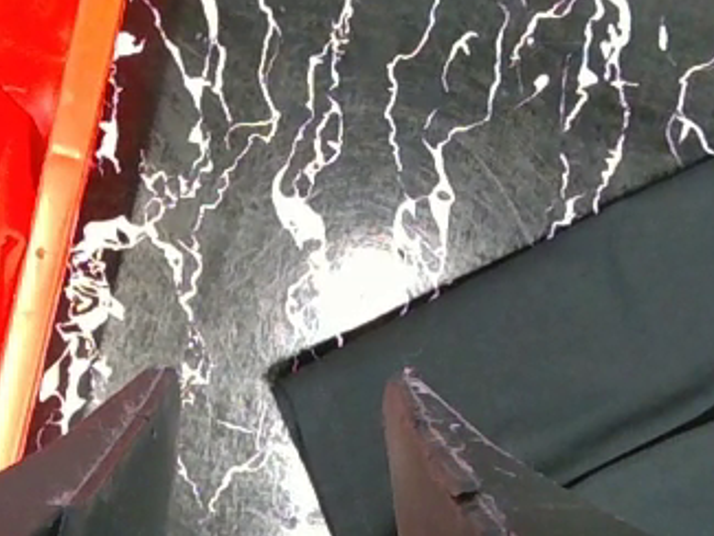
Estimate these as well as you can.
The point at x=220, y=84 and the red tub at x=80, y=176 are 10.1 centimeters apart.
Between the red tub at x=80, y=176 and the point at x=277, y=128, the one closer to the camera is the red tub at x=80, y=176.
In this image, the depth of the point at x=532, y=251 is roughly 38.8 centimeters.
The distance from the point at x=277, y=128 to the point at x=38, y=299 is 13.4 centimeters.
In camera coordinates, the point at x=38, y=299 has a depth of 27.5 centimeters.
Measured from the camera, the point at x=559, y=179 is 38.8 centimeters away.
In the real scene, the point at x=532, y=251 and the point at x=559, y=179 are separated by 3.4 centimeters, point to point.
